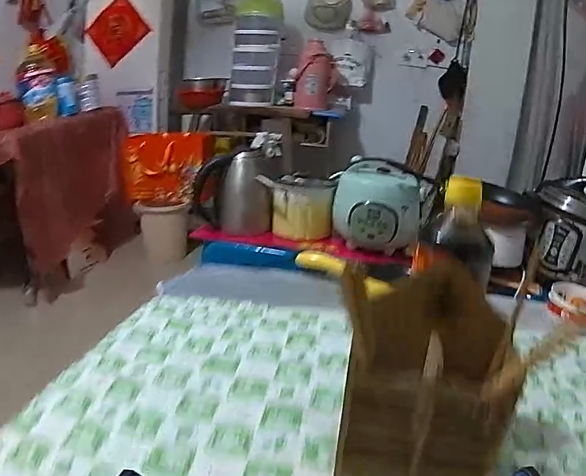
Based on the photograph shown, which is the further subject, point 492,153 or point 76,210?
point 492,153

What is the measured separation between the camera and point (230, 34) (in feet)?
8.034

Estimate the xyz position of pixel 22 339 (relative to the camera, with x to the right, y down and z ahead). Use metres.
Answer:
(-1.046, 0.324, 1.486)

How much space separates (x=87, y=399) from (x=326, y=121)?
2002mm

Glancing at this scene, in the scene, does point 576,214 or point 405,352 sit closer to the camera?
point 405,352

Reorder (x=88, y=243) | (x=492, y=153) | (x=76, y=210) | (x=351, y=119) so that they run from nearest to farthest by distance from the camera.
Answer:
(x=76, y=210), (x=88, y=243), (x=492, y=153), (x=351, y=119)

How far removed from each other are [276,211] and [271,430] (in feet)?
2.594

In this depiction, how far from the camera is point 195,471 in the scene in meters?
0.356

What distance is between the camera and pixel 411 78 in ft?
7.841

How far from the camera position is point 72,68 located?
2.549 meters

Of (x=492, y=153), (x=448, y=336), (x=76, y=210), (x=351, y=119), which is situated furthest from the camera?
(x=351, y=119)

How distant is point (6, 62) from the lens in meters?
2.254

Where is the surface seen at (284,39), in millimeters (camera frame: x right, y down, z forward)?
(-63, -1136, 2391)

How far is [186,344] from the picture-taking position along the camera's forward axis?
1.947 ft

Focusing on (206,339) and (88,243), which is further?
(88,243)

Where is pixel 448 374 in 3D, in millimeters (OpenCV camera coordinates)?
(139, 118, 371)

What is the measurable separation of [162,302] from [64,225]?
4.181 ft

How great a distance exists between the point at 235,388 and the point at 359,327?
0.244m

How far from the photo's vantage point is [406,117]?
2.467 m

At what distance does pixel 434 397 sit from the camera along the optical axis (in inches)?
12.94

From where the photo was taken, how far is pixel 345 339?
636 mm

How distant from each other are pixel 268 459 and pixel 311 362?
0.643ft

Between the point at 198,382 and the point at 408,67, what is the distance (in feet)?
7.587
